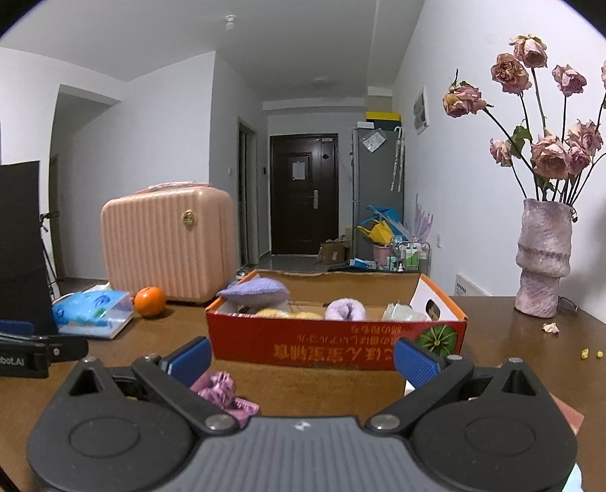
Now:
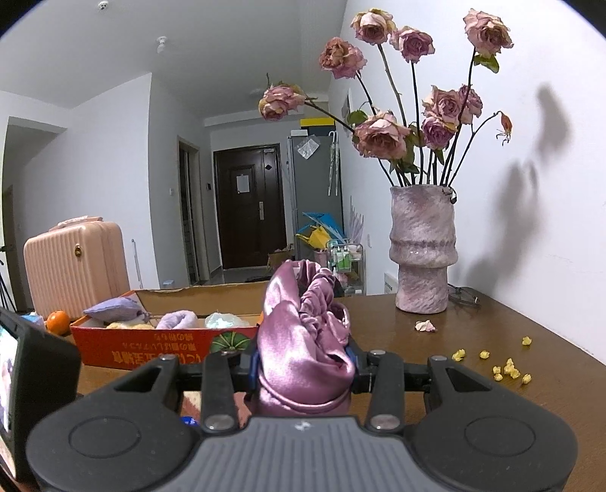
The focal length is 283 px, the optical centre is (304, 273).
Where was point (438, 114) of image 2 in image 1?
[582, 146]
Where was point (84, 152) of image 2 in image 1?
[140, 125]
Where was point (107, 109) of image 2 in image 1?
[166, 83]
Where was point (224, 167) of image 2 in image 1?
[279, 152]
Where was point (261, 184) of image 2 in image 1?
[317, 172]
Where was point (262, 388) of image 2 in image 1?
out of view
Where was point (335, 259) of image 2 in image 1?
[403, 256]
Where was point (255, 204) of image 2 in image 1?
[309, 192]
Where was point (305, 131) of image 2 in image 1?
[371, 124]
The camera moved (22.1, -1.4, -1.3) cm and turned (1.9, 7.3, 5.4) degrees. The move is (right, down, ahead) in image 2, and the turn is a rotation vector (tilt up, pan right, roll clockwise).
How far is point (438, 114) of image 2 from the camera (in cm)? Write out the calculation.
Match in image 1: (582, 146)
Lens distortion: too large to triangulate
Depth by eye: about 34.2 cm
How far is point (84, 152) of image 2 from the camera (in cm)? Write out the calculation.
Match in image 1: (140, 125)
Lens distortion: too large to triangulate
Depth by eye: about 233.5 cm
